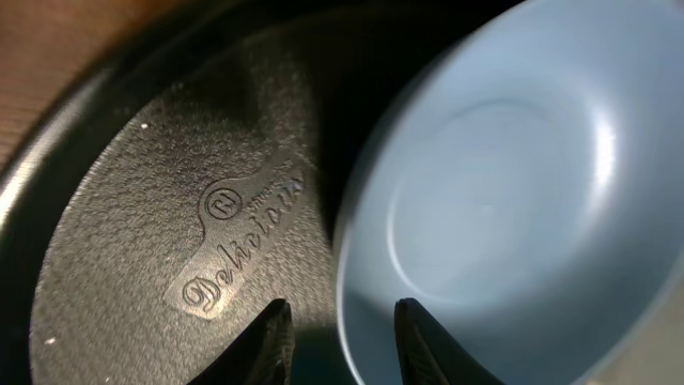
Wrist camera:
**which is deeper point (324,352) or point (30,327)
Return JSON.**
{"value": "point (324,352)"}

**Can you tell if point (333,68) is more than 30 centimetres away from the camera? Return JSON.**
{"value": false}

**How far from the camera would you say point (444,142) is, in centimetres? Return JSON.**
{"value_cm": 16.5}

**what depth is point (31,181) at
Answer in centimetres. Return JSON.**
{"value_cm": 11.1}

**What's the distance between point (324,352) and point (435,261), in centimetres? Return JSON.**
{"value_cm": 7.7}

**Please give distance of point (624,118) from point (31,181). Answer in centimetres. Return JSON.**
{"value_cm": 25.2}

